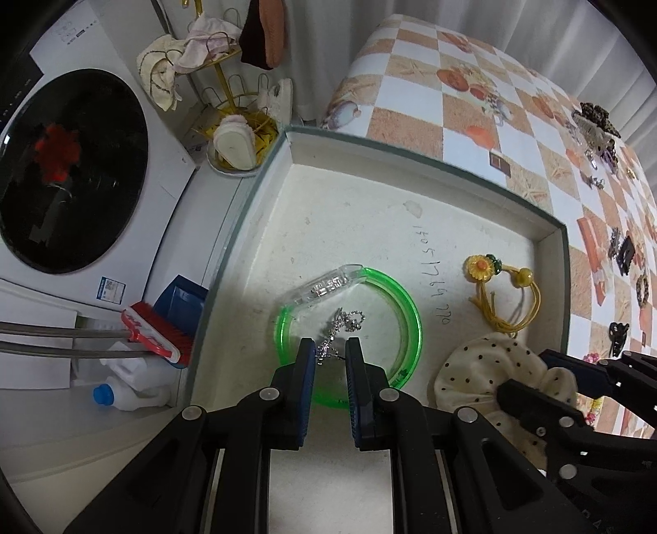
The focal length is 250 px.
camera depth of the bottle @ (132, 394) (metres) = 0.49
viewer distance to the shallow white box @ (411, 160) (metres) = 0.14
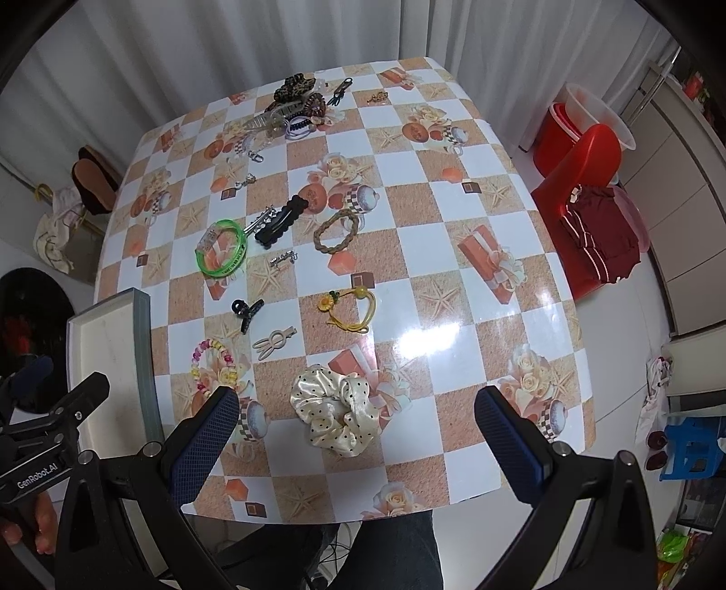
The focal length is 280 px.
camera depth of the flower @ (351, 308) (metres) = 0.31
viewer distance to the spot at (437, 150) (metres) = 0.36
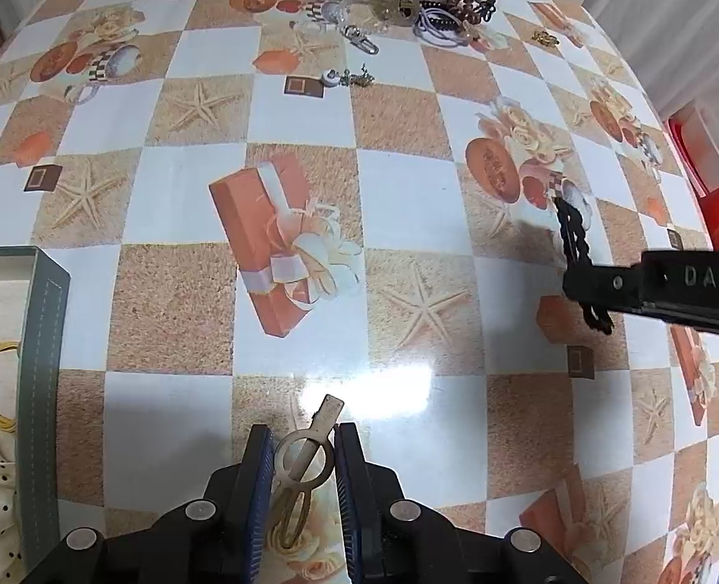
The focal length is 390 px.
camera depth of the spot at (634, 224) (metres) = 0.27
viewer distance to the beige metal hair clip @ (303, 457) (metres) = 0.12
